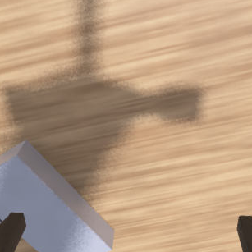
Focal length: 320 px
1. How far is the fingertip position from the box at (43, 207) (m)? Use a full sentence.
Distance from the claw tips to the box at (43, 207) is estimated at 0.180 m.
